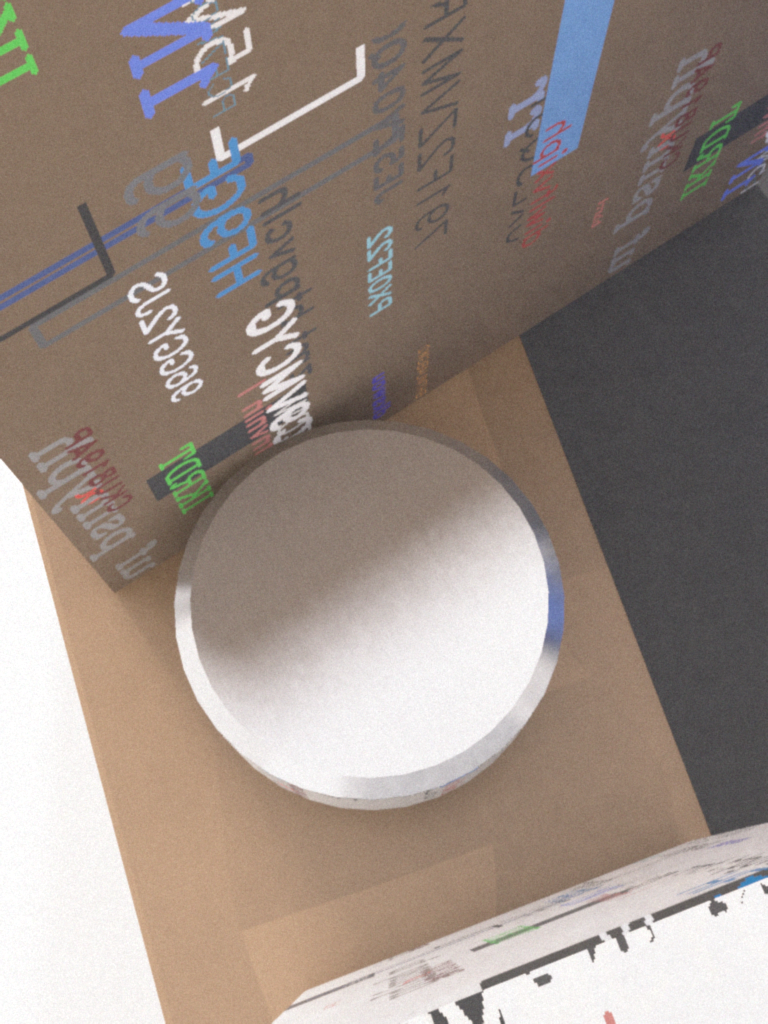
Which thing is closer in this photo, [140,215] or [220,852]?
[140,215]

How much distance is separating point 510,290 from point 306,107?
11.7cm

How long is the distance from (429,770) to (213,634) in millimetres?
54

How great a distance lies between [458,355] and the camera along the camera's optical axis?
0.980 ft

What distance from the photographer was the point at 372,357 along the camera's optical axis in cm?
26.7

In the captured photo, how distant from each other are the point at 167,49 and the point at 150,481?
11.7cm

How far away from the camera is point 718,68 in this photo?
0.821 feet

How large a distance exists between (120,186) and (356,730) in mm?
126

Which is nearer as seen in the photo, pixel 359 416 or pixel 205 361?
pixel 205 361

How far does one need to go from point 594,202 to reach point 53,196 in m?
0.147

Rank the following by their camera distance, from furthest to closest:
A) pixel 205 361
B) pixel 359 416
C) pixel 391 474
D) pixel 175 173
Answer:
pixel 359 416
pixel 391 474
pixel 205 361
pixel 175 173

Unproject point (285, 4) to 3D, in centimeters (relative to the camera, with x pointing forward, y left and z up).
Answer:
(15.4, 1.3, 6.5)

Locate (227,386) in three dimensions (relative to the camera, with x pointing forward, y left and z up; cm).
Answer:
(23.5, 3.1, 2.5)

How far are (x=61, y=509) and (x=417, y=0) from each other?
4.70 inches

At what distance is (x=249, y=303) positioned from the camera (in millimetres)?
213

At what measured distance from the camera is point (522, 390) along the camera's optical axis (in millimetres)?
310

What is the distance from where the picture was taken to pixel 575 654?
0.288m

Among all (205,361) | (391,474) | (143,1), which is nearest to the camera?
(143,1)

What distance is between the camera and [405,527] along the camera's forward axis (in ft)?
0.857

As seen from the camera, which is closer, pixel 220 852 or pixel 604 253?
pixel 220 852

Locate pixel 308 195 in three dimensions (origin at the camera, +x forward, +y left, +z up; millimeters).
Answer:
(195, 12, 52)

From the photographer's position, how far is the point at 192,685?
10.00 inches

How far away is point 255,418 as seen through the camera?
0.839ft
